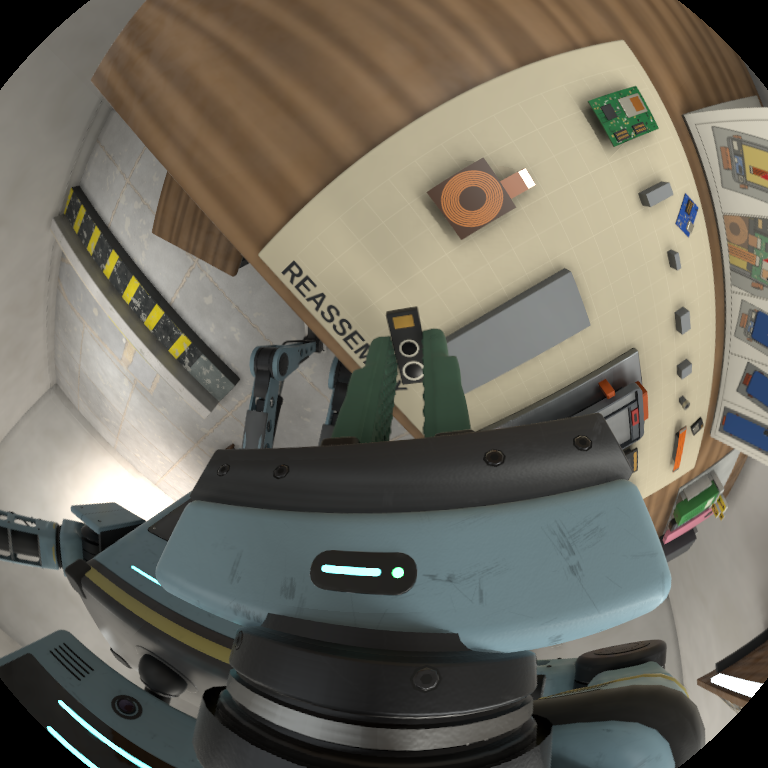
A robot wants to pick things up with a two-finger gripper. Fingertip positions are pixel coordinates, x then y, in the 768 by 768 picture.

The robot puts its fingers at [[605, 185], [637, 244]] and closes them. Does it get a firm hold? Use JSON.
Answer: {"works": false, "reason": "misses"}

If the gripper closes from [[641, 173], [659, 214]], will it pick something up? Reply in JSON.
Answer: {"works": true}

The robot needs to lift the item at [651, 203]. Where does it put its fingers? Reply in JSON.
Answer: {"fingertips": [[645, 172], [659, 213]]}

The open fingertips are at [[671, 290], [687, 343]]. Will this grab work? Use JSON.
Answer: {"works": true}

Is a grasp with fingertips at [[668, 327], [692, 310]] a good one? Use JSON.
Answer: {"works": true}

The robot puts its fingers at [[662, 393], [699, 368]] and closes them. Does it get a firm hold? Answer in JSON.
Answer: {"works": false, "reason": "misses"}

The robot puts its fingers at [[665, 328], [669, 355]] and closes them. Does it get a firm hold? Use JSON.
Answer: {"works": false, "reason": "misses"}

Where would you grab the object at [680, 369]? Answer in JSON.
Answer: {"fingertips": [[681, 382], [683, 349]]}

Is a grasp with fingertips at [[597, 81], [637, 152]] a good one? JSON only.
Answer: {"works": true}

